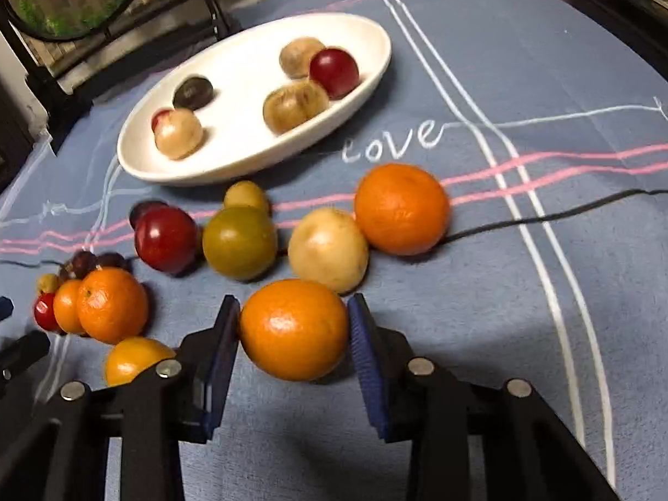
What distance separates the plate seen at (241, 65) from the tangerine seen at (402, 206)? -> 11.2 inches.
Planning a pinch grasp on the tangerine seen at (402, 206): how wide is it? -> 1.7 inches.
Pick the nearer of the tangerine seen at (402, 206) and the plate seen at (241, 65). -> The tangerine.
